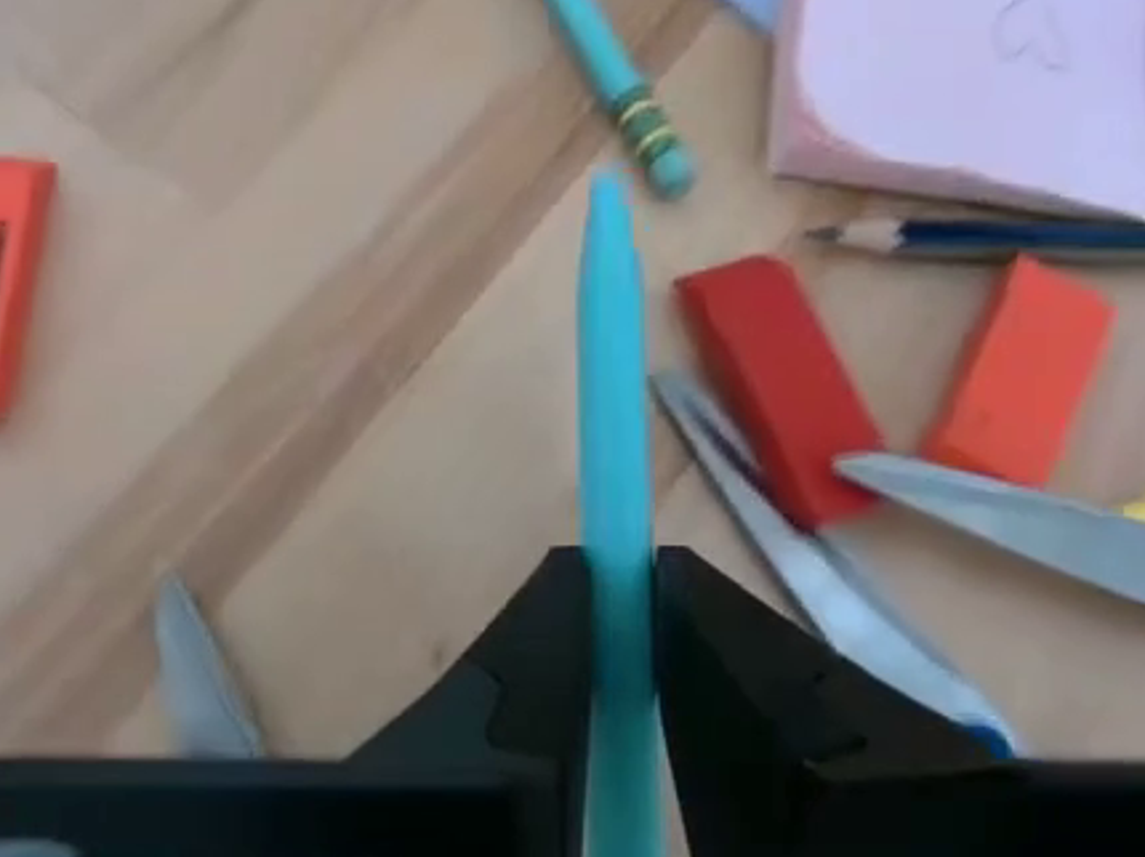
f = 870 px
What length does the red block eraser at (768, 349) have? Roughly is fine. ~47 millimetres.
Width across the red block eraser at (768, 349), please. Roughly is fine. ~21 millimetres.
Now determine: the blue-handled scissors at (821, 573) or the teal pen at (624, 805), which is farther from the camera? The blue-handled scissors.
